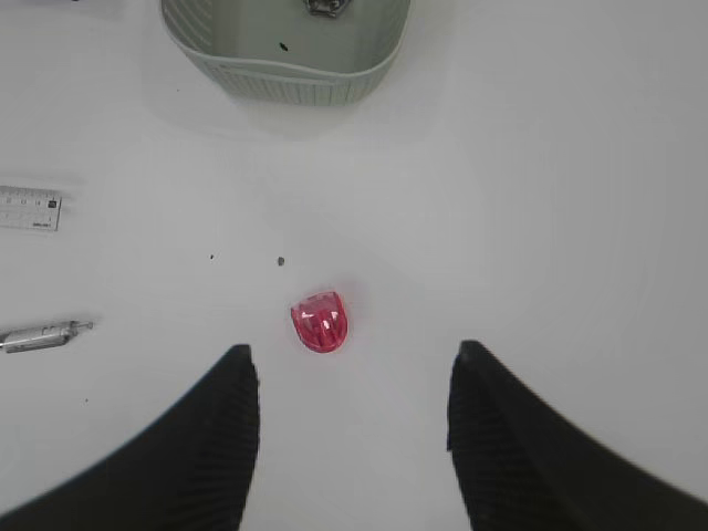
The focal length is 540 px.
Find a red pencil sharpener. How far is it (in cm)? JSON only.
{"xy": [322, 323], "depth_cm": 38.0}
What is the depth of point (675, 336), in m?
0.409
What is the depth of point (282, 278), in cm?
40.0
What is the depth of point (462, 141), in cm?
41.6
